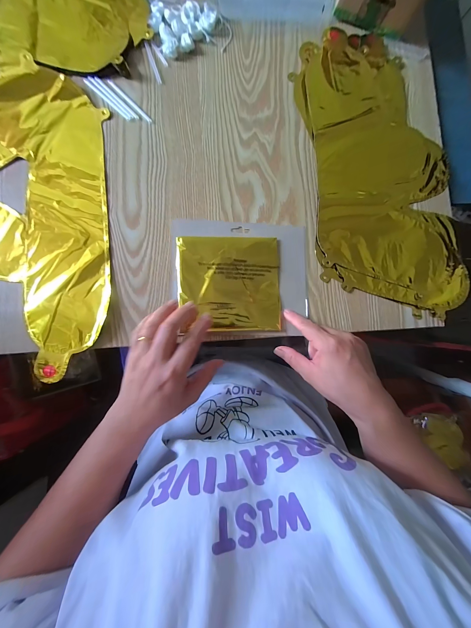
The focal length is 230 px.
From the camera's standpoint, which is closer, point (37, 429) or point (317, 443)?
point (317, 443)

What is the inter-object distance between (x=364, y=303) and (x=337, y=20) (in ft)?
1.61

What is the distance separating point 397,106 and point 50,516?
0.73 meters

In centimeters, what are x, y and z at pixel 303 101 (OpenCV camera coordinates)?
(10.9, -34.0, 36.5)

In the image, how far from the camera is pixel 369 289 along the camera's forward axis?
0.35 meters

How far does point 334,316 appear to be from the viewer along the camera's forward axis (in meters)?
0.34

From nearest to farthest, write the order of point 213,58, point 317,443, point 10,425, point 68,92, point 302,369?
point 317,443 < point 302,369 < point 68,92 < point 213,58 < point 10,425

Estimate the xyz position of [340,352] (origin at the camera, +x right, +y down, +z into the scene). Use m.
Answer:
(0.119, 0.043, 0.258)

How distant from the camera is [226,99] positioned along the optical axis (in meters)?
0.35

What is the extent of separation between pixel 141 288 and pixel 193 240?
98 millimetres

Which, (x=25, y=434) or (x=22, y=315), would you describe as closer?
(x=22, y=315)

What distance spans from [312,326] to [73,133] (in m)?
0.42

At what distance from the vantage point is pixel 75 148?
1.049 feet

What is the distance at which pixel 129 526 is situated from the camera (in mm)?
188

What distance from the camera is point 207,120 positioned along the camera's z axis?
347 millimetres

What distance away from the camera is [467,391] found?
2.029 ft

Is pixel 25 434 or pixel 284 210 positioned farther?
pixel 25 434

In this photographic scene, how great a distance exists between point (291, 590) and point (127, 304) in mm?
309

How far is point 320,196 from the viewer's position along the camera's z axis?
349 mm

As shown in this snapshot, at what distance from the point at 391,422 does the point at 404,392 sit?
70.1cm

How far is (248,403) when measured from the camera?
341 millimetres

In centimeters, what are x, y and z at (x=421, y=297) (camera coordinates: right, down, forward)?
(29.0, -2.5, 35.5)

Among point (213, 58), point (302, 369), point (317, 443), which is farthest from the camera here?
point (213, 58)
